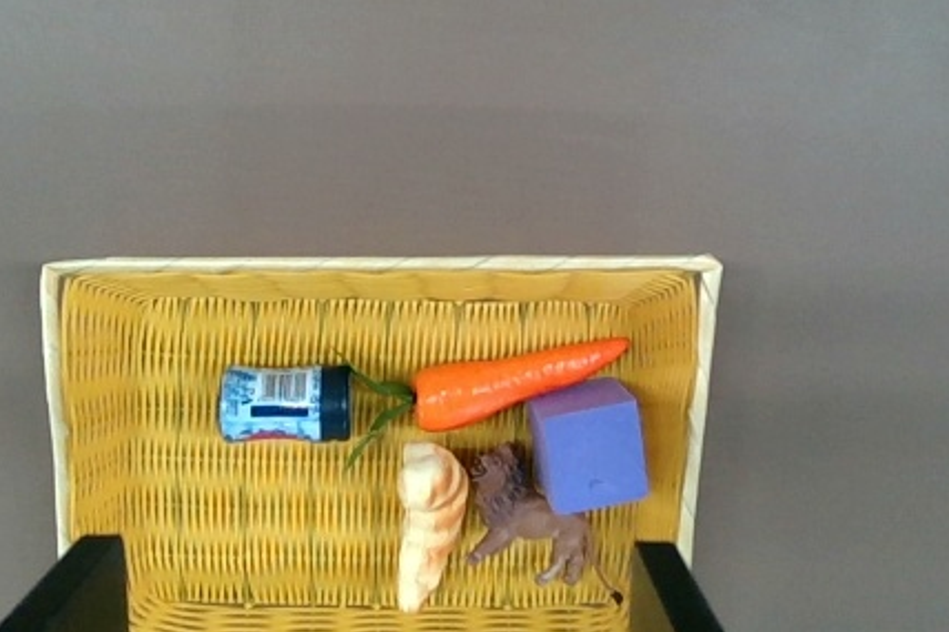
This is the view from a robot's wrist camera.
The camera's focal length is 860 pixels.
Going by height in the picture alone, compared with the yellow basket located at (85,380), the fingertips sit lower.
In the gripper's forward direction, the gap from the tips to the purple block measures 335 millimetres.
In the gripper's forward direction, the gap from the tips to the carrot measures 366 millimetres.
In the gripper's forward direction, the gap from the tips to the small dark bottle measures 346 millimetres.
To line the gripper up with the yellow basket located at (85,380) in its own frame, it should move 202 millimetres left and 61 millimetres down.
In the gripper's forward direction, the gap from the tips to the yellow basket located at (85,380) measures 348 millimetres.
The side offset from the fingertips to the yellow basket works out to 202 millimetres left.
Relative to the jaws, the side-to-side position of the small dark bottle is 83 millimetres left.
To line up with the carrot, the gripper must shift right.
